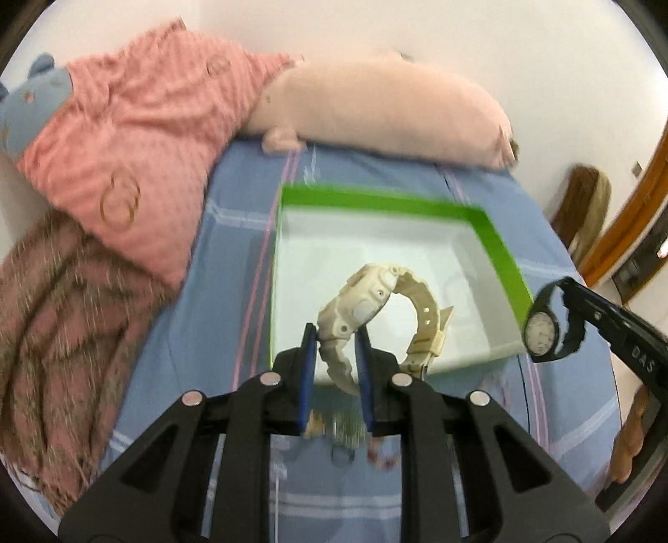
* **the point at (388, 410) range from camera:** 0.07 meters.
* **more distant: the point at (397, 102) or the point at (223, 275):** The point at (397, 102).
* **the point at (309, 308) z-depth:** 0.27 meters.
